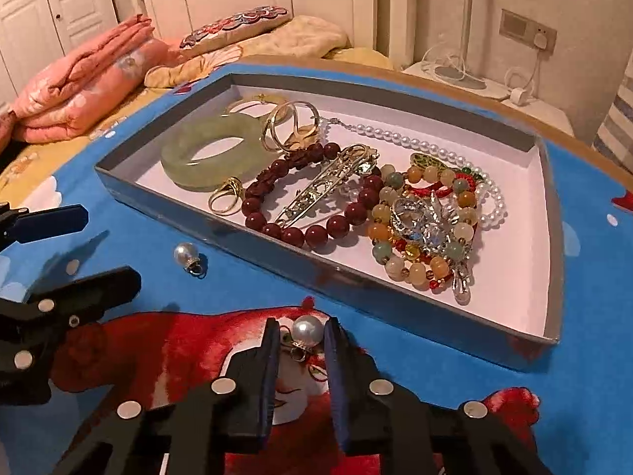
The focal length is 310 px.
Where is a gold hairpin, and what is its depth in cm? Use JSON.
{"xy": [324, 189], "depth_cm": 17.0}
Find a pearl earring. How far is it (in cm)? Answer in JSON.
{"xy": [304, 329], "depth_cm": 12.1}
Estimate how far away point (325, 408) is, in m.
0.111
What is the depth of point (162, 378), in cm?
12.3
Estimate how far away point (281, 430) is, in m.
0.106
